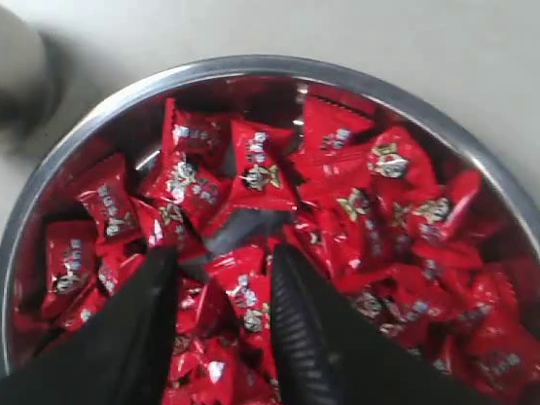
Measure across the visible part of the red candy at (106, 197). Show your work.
Actual size ≈ 3.8 cm
Edges: (94, 166), (125, 242)
Size in pixels = √((125 − 94)² + (242 − 166)²) = 82 px
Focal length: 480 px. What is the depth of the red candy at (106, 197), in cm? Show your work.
Depth = focal length × actual size ÷ size in pixels = 480 × 3.8 ÷ 82 = 22.2 cm
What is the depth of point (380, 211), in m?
0.187
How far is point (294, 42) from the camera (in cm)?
21.3
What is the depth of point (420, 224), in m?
0.178
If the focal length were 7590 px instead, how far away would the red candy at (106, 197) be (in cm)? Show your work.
Depth = focal length × actual size ÷ size in pixels = 7590 × 3.8 ÷ 82 = 351.7 cm
